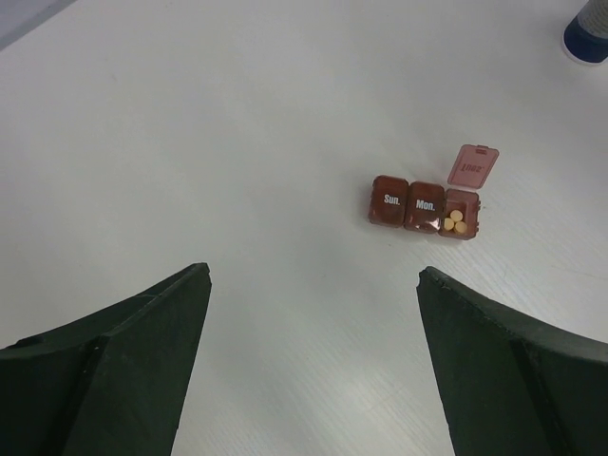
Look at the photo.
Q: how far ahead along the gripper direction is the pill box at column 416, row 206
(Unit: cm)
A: 12.3 centimetres.
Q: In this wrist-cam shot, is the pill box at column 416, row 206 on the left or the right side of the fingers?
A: Right.
